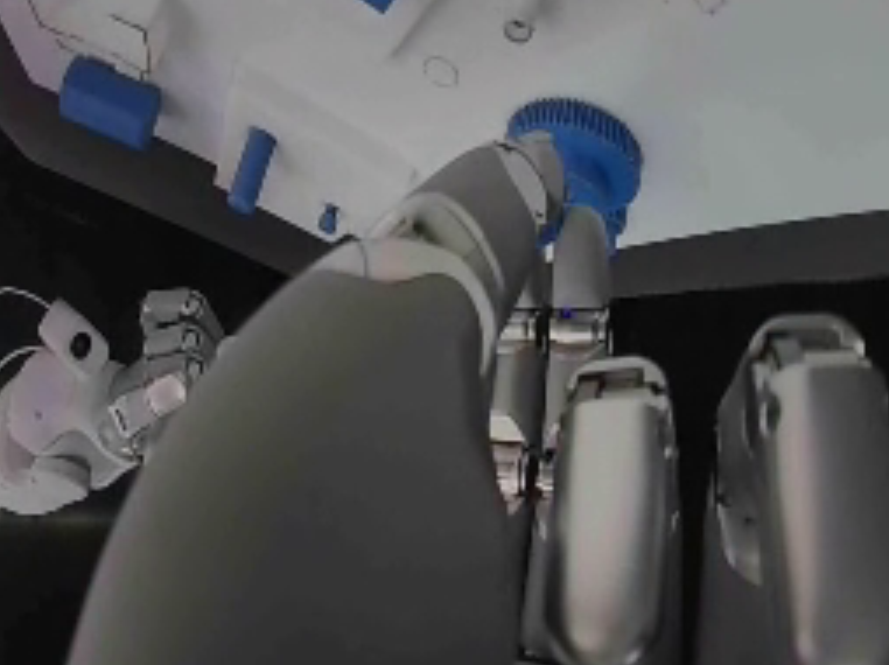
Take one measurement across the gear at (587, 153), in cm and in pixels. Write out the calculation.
Physical span ≈ 4.9 cm
Edge pixels: (537, 103), (631, 197)
Span in the image = √((631 - 537)² + (197 - 103)²) = 133 px
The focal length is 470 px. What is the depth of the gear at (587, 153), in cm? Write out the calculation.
Distance from the camera = focal length · physical span / span in the image = 470 · 4.9 / 133 = 17.3 cm
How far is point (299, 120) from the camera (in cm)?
21.8
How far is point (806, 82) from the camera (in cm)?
10.6
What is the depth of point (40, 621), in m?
0.77
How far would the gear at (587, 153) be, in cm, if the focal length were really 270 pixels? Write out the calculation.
Distance from the camera = focal length · physical span / span in the image = 270 · 4.9 / 133 = 9.9 cm
